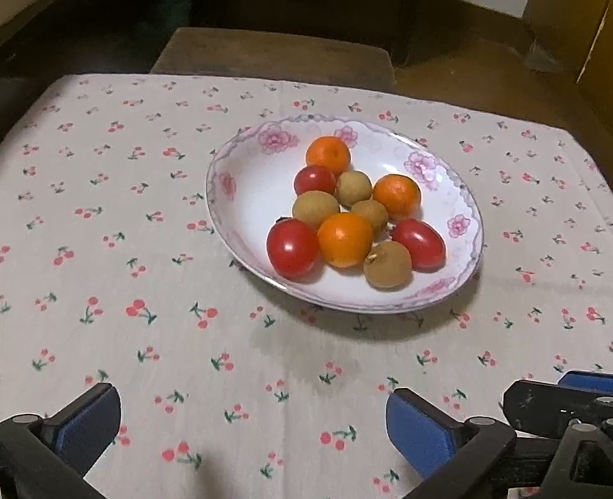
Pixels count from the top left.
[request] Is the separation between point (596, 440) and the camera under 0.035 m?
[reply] no
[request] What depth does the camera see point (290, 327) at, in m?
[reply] 0.269 m
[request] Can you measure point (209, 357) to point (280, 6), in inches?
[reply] 39.1 in
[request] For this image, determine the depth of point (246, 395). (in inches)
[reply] 9.4 in
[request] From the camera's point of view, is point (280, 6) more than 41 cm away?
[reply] yes
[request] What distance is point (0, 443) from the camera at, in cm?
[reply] 7.6 cm
